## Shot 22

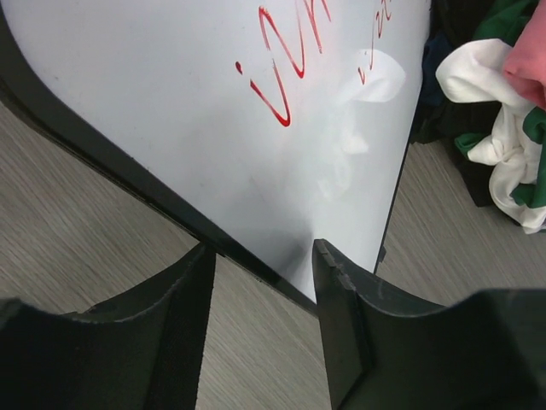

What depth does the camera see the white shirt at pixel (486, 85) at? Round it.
roughly 30 centimetres
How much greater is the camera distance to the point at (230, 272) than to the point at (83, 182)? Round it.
roughly 4 centimetres
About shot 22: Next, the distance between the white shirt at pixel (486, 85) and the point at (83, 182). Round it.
roughly 36 centimetres
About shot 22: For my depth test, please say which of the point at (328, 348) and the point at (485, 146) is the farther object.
the point at (485, 146)
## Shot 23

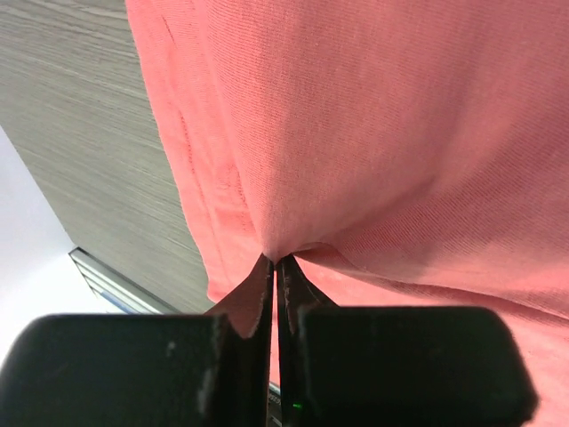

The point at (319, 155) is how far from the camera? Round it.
roughly 12 centimetres
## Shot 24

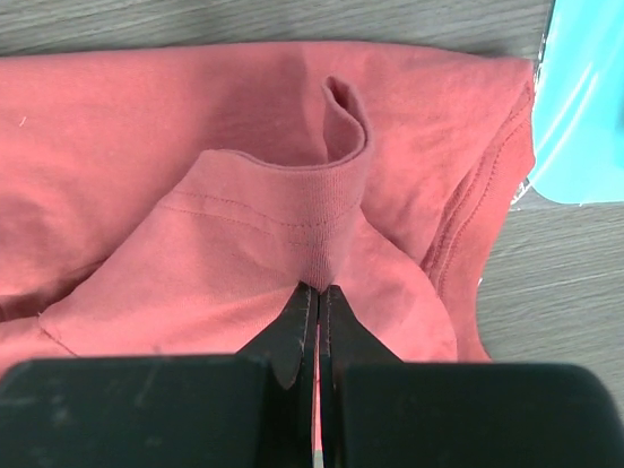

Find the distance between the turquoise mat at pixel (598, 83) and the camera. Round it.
roughly 21 centimetres
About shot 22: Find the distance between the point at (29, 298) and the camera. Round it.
roughly 24 centimetres
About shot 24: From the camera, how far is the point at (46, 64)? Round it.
roughly 19 centimetres
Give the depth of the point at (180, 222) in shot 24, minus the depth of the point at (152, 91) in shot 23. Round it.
4 centimetres
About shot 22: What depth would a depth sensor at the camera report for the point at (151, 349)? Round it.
roughly 6 centimetres
